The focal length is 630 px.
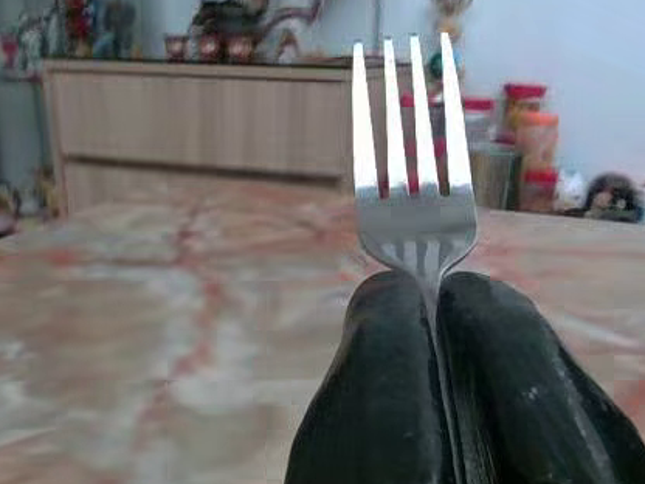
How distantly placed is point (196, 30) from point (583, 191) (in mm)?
853

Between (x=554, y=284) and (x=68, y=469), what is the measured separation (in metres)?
0.421

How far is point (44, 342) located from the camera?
0.435m

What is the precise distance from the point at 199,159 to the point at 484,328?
40.50 inches

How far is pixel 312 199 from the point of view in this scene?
83.8 cm

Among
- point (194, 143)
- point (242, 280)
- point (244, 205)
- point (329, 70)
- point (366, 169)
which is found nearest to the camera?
point (366, 169)

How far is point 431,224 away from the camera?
11.8 cm

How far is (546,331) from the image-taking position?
7.5 cm

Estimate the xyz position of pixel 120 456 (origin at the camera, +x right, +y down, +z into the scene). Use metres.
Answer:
(-0.101, 0.107, 0.316)

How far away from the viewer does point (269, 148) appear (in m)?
1.020

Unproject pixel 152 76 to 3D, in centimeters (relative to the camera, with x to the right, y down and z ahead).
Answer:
(-27.8, -27.3, 104.8)

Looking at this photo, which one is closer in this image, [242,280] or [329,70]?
[242,280]

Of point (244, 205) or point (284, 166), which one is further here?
point (284, 166)

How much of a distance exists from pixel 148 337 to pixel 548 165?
3.383 feet

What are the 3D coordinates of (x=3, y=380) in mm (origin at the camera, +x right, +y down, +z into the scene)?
(-191, 84, 386)

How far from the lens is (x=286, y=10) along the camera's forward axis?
1.252 metres

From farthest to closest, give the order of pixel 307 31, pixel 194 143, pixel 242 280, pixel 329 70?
1. pixel 307 31
2. pixel 194 143
3. pixel 329 70
4. pixel 242 280

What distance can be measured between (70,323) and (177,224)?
0.936 ft

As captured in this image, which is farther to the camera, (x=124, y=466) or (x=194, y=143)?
(x=194, y=143)

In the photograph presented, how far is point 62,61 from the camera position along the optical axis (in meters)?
1.098

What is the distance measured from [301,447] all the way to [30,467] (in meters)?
0.292

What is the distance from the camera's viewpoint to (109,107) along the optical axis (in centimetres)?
109.5

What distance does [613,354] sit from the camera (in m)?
0.423
